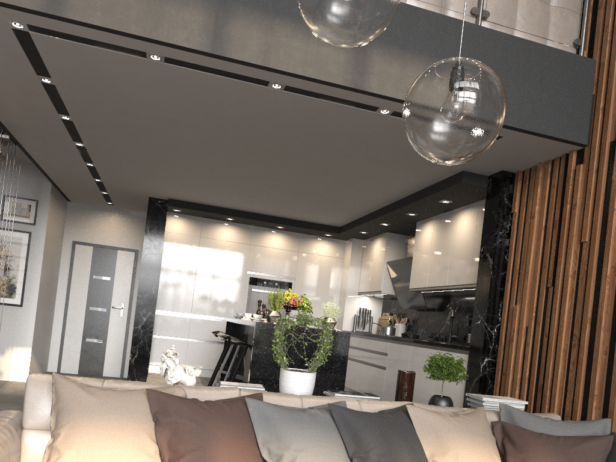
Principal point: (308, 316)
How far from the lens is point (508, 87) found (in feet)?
11.5

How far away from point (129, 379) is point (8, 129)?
11.3 feet

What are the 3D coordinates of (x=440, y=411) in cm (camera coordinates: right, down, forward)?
(74, 53, 293)

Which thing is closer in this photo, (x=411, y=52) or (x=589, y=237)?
(x=411, y=52)

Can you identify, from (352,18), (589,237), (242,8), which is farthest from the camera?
(589,237)

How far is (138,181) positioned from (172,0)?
3.60m

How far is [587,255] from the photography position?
3573 millimetres

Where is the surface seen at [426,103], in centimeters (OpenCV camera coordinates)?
(26, -48, 117)

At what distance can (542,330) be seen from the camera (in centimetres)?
392

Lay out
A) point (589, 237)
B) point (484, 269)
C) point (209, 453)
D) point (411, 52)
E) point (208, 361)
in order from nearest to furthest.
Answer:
point (209, 453) < point (411, 52) < point (589, 237) < point (484, 269) < point (208, 361)

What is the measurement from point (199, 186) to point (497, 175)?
3374mm

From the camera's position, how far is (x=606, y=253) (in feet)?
11.1

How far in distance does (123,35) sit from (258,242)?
4.98 m

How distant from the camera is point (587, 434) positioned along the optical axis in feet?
9.18

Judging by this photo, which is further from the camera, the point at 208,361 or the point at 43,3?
the point at 208,361

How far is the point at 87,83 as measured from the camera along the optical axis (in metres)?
3.60

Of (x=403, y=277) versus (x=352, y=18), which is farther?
(x=403, y=277)

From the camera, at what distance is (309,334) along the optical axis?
4806mm

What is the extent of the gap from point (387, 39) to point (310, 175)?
204 centimetres

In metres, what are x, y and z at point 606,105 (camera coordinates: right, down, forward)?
(2.00, -1.42, 3.54)

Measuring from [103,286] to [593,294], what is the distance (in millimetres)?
7008

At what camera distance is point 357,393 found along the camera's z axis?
3.22m

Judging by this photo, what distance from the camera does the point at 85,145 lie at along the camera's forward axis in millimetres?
5056
